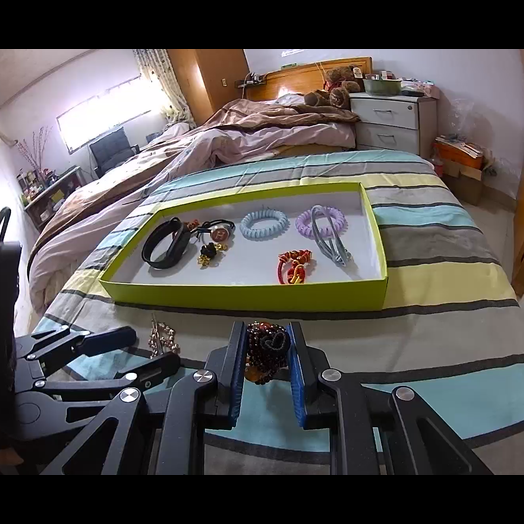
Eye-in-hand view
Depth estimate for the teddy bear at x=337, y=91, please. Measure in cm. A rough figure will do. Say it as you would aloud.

One hundred five centimetres

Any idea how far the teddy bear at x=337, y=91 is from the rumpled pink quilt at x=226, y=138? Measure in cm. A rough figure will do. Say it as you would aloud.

Seventy-three centimetres

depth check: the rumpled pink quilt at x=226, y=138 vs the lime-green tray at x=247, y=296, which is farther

The rumpled pink quilt

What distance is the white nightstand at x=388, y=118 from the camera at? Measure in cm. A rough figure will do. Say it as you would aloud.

Ninety-five centimetres

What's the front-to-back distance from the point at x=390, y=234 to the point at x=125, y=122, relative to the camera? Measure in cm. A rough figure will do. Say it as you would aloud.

Two hundred three centimetres

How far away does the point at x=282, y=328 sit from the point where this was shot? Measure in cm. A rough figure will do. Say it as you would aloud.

Twelve centimetres

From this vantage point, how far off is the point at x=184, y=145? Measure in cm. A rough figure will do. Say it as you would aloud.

One hundred forty-four centimetres

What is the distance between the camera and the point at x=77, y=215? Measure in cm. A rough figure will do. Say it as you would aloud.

Seventy-one centimetres

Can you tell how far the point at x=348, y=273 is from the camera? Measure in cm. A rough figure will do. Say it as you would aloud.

Twenty centimetres

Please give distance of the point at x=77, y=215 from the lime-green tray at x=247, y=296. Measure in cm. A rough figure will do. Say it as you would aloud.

Ninety centimetres

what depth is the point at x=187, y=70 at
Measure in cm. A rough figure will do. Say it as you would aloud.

One hundred ninety-seven centimetres

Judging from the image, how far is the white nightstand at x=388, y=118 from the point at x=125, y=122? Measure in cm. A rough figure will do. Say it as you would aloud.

Two hundred eighty centimetres

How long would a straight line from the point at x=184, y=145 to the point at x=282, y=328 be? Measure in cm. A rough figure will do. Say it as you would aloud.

One hundred sixty-three centimetres

